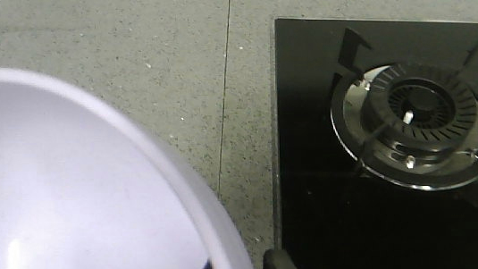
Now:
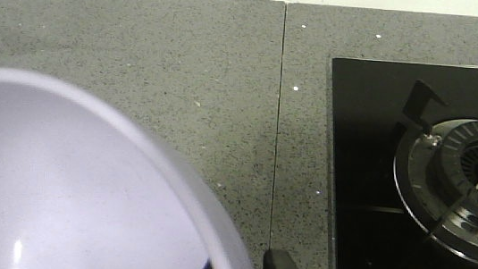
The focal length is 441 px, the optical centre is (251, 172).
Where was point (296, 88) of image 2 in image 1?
[241, 47]
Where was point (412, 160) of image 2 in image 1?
[347, 103]
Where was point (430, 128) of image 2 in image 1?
[362, 74]
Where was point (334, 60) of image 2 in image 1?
[276, 20]
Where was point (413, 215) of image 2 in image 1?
[347, 149]
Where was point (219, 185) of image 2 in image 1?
[171, 136]
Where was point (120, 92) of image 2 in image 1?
[73, 59]
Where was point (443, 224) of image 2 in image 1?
[375, 154]
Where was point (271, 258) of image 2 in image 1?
on the gripper
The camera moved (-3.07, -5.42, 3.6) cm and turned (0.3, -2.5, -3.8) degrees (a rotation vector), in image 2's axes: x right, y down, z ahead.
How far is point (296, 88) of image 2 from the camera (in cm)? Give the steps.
Match in image 1: (241, 47)
Lens distortion: small
With the camera's turn undone = (241, 47) rotated by (-0.3, 2.5, 3.8) degrees = (268, 50)
Shift in y = 50 − 88 = -38 px
Pixels from centre = 50 − 172 = -122 px
Depth = (focal length × move down − pixels from centre × move ahead) ÷ shift = (441 × (-5.42) − (-122) × 3.6) ÷ (-38) = (-2390.22 − (-439.2)) ÷ (-38) = -1951.02 ÷ (-38) = 51.3 cm
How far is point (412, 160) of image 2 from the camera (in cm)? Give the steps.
Match in image 1: (347, 103)
Lens distortion: small
With the camera's turn undone = (347, 103) rotated by (-0.3, 2.5, 3.8) degrees = (372, 112)
Shift in y = 112 − 160 = -48 px
Pixels from centre = 112 − 172 = -60 px
Depth = (focal length × move down − pixels from centre × move ahead) ÷ shift = (441 × (-5.42) − (-60) × 3.6) ÷ (-48) = (-2390.22 − (-216)) ÷ (-48) = -2174.22 ÷ (-48) = 45.3 cm
